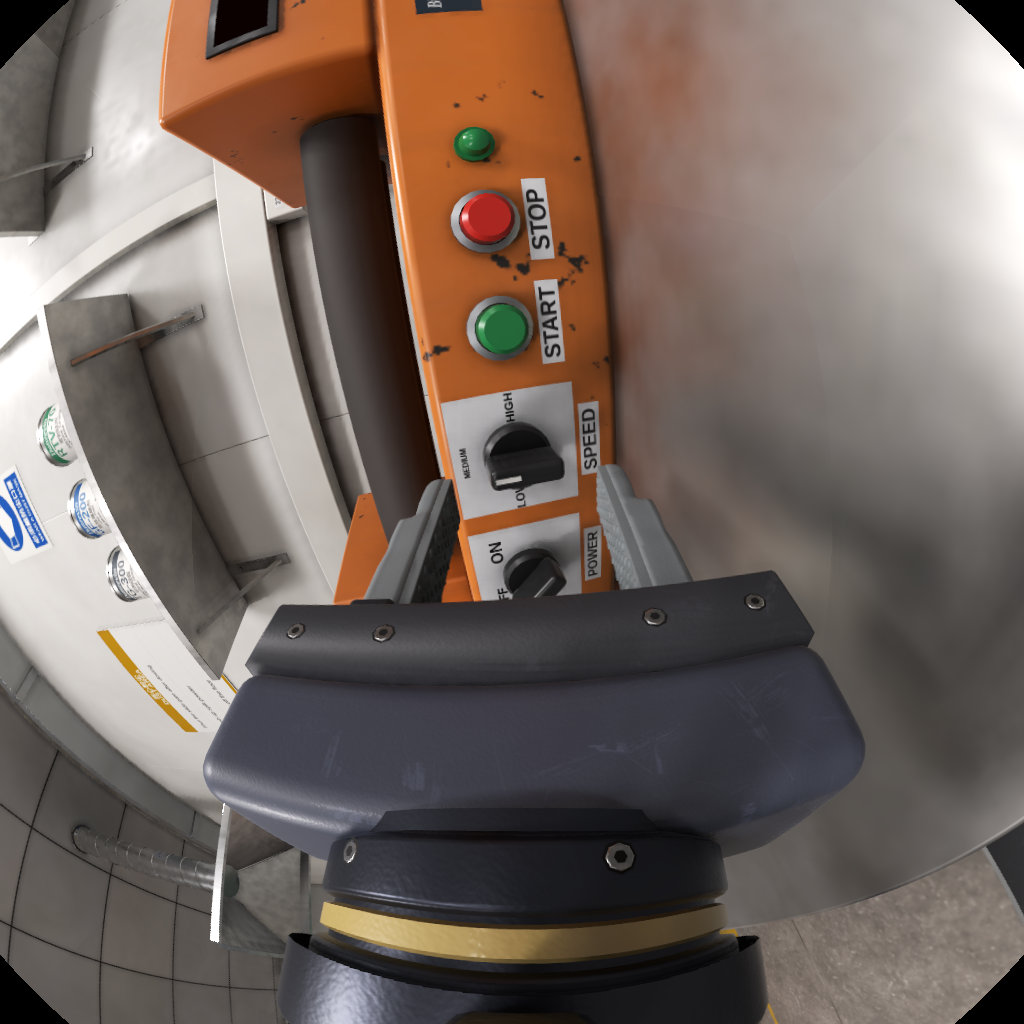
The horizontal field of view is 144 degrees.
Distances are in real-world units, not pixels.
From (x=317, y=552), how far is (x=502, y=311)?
2.173 feet

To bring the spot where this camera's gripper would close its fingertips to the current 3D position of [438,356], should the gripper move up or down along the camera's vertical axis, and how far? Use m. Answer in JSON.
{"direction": "up", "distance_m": 0.063}

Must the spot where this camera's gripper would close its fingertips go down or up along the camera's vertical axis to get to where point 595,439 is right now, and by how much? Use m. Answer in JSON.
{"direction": "up", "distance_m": 0.031}

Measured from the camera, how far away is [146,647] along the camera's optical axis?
0.758 meters

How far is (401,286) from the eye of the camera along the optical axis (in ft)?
0.942

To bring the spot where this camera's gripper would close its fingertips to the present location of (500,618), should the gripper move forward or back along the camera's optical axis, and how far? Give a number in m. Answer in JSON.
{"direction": "back", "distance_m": 0.090}

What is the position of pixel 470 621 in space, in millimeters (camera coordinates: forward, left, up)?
(74, 8, -20)

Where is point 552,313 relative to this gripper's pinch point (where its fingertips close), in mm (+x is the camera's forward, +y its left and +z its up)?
(9, -13, 84)

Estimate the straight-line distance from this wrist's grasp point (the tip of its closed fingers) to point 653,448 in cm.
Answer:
6.4

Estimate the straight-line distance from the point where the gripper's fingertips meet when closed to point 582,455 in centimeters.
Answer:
6.1

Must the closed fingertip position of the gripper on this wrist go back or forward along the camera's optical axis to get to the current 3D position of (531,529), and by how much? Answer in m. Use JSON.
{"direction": "forward", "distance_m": 0.064}

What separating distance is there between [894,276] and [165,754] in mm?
2041

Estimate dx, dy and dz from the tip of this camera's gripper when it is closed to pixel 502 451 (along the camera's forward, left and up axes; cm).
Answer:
(2.7, 1.0, 2.1)

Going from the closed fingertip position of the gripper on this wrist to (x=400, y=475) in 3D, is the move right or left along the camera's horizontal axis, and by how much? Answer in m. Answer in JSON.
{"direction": "left", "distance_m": 0.080}

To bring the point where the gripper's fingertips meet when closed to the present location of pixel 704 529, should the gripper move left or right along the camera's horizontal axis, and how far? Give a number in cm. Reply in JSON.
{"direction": "right", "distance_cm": 7.0}

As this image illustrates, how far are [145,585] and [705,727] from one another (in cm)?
74.8

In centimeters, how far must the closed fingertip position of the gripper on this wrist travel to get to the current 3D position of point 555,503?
6.2

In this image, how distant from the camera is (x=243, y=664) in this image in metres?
0.851

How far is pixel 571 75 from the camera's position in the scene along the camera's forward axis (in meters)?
0.111

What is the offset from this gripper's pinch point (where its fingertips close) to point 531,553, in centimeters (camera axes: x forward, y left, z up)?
(6.3, -0.5, -3.1)
